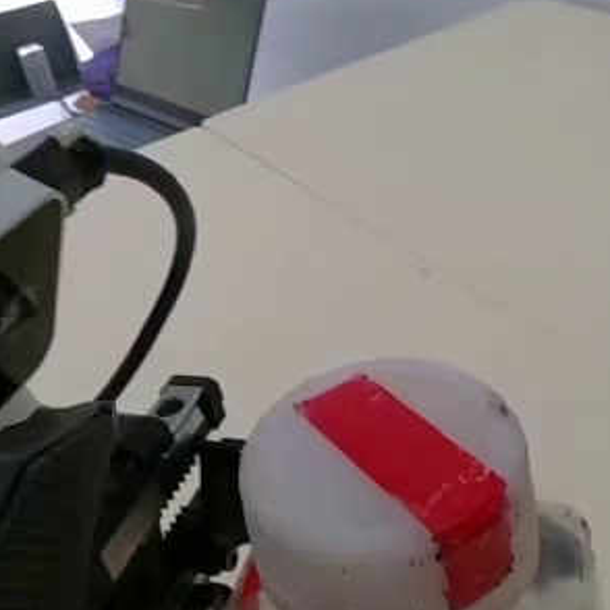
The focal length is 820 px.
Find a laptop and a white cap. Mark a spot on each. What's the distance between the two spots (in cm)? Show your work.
Laptop: pixel (189, 28), depth ~ 94.9 cm
White cap: pixel (389, 498), depth ~ 9.3 cm
Difference in the image plane ~ 41.9 cm
Depth difference = 94.9 - 9.3 = 85.6 cm
Distance = sqrt(difference in the image plane**2 + depth difference**2) = sqrt(41.9**2 + 85.6**2) = 95.3 cm
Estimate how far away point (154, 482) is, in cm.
15.1
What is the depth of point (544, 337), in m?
0.392
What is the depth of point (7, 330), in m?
0.130
